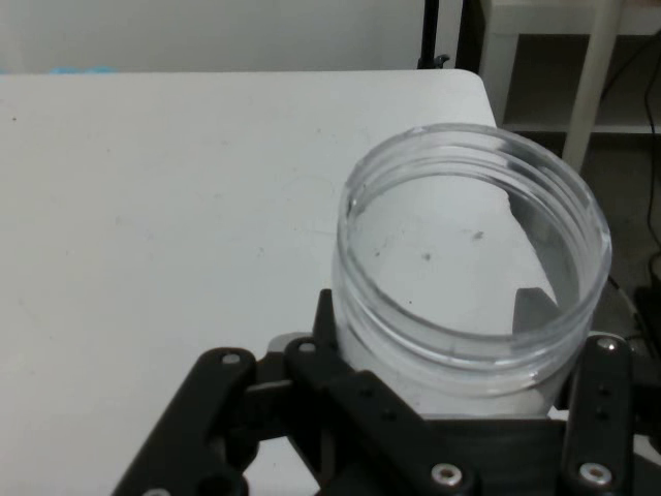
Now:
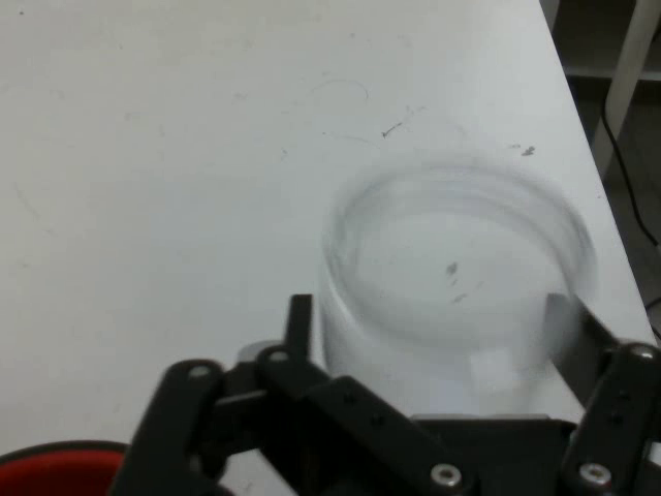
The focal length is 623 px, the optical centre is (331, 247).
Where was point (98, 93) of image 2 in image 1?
[89, 198]
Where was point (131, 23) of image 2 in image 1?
[116, 126]
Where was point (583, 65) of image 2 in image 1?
[536, 122]
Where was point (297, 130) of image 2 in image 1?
[272, 227]
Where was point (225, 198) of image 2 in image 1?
[209, 297]
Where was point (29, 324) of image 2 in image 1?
[37, 429]
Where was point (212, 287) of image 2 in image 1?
hidden
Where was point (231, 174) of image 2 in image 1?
[213, 272]
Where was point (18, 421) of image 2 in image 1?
out of view
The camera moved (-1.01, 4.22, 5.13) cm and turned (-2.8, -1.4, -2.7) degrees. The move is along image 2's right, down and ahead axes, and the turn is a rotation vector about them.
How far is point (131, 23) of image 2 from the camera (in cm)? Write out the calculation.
Same point in image 1: (116, 126)
Lens distortion: small
With the camera's turn undone = (116, 126) rotated by (2.8, 1.4, 2.7) degrees = (137, 85)
Disparity in y = 85 - 23 = 62 px
Pixels from centre = 85 - 247 = -162 px
Depth = (focal length × move down - pixels from centre × move ahead) / disparity = (623 × 4.22 - (-162) × 5.13) / 62 = (2629.06 - (-831.06)) / 62 = 3460.12 / 62 = 55.8 cm
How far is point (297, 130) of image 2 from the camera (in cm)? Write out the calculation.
Same point in image 1: (272, 227)
Lens distortion: small
With the camera's turn undone = (272, 227) rotated by (2.8, 1.4, 2.7) degrees = (289, 194)
Disparity in y = 194 - 130 = 64 px
Pixels from centre = 194 - 247 = -53 px
Depth = (focal length × move down - pixels from centre × move ahead) / disparity = (623 × 4.22 - (-53) × 5.13) / 64 = (2629.06 - (-271.89)) / 64 = 2900.95 / 64 = 45.3 cm
